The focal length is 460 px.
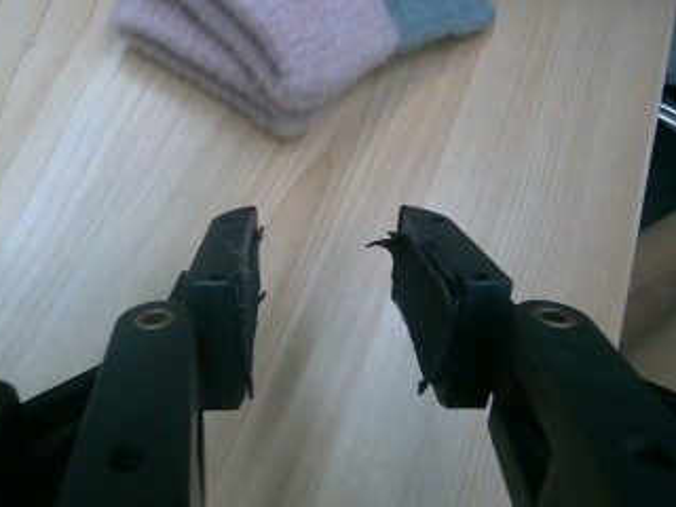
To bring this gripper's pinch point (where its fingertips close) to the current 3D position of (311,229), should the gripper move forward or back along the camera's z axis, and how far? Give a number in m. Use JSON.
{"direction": "forward", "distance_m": 0.048}

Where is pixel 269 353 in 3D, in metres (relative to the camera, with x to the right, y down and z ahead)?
(-0.021, 0.031, 0.140)

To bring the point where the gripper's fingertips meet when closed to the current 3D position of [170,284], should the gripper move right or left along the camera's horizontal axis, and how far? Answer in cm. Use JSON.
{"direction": "left", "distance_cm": 4.8}

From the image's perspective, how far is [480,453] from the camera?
0.479ft

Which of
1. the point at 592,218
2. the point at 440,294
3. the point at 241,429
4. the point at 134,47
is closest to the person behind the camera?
the point at 440,294

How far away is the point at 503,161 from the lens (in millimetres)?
182

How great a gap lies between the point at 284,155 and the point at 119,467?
127 millimetres

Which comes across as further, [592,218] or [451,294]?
[592,218]

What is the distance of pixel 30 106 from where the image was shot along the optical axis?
0.479ft

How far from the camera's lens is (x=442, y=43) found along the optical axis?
0.19 metres

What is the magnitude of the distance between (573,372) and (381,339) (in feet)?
0.29

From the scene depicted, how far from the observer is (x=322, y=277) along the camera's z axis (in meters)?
0.15

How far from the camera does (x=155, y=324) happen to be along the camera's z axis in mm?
73

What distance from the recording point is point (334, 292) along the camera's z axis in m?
0.15

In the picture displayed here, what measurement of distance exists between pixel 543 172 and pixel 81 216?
0.554 ft

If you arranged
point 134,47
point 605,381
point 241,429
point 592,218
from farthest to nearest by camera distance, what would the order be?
point 592,218 > point 134,47 > point 241,429 > point 605,381

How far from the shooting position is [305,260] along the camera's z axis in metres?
0.15

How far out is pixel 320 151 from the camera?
165 mm

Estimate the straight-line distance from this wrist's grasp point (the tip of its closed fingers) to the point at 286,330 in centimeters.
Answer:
4.7

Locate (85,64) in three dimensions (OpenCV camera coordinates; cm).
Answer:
(-9.0, -6.7, 15.5)

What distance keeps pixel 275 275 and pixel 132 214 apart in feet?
0.17

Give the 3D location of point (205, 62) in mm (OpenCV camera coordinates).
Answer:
(-43, -63, 147)

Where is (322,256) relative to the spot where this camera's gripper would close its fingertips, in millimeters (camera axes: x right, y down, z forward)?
(-1, 6, 46)

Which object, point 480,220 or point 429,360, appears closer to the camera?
point 429,360

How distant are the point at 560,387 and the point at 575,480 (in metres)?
0.01

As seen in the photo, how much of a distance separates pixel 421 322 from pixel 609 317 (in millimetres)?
111
